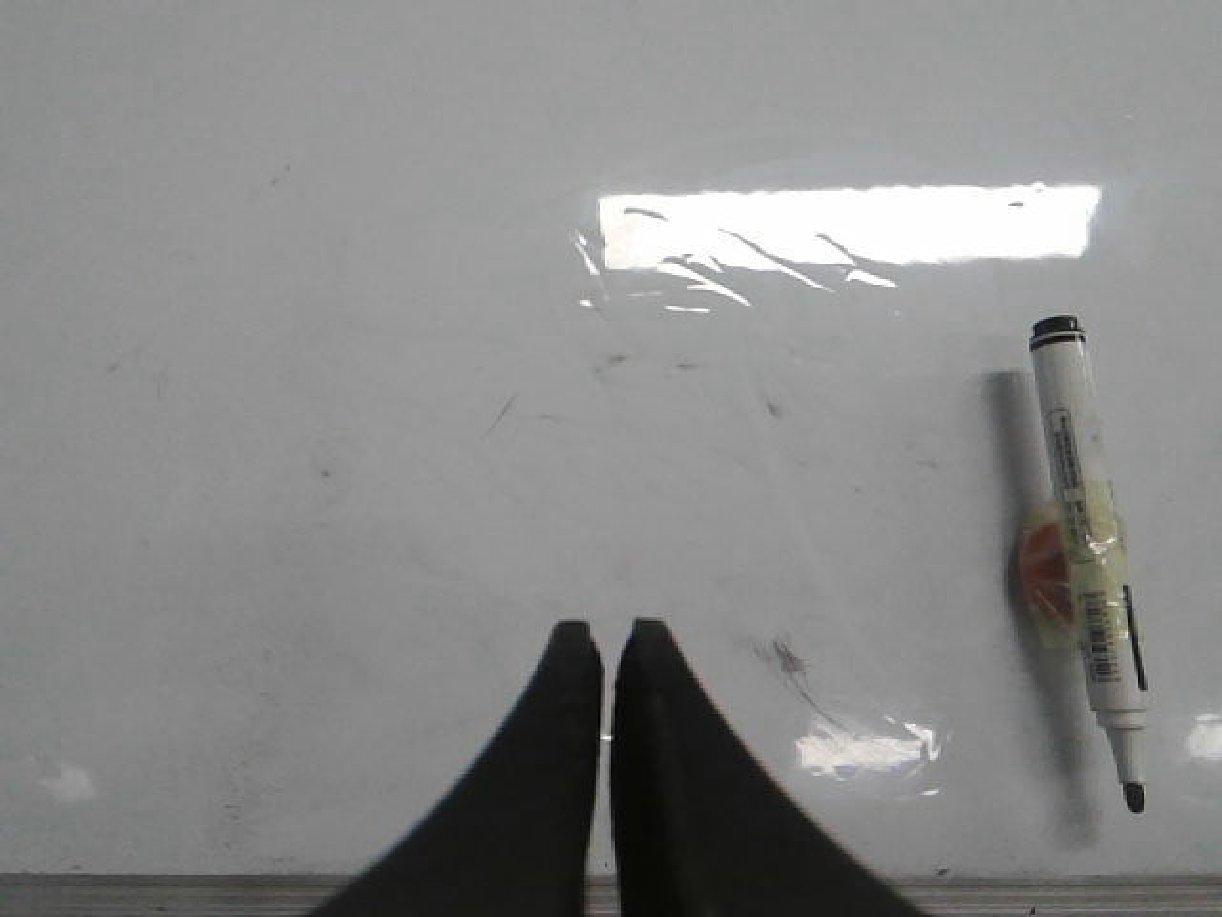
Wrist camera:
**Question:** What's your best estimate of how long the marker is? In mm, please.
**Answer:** Roughly 139 millimetres.

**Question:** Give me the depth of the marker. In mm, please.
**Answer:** Roughly 269 millimetres.

